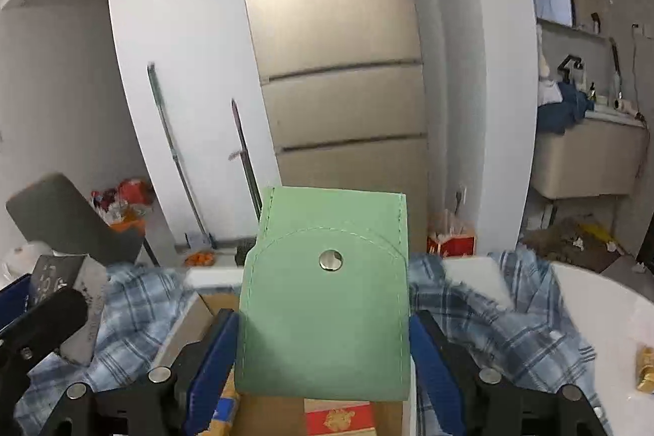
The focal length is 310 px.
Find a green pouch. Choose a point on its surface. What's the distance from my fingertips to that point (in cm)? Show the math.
Where the fingertips would meet: pixel (324, 319), depth: about 12.9 cm
Green pouch: pixel (318, 334), depth: about 12.0 cm
Forward = object depth - fingertip depth = 12.0 - 12.9 = -0.9 cm
Right of the fingertips: about -0.2 cm
Down from the fingertips: about 0.4 cm
Straight-line distance = sqrt(forward^2 + right^2 + down^2) = sqrt((-0.9)^2 + (-0.2)^2 + 0.4^2) = 1.0 cm
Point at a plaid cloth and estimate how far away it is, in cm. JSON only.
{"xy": [532, 341], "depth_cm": 22.5}
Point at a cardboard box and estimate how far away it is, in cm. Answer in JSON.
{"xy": [268, 434], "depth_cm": 23.3}
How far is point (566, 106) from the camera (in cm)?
83.9
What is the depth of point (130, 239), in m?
1.196
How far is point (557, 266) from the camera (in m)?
0.347
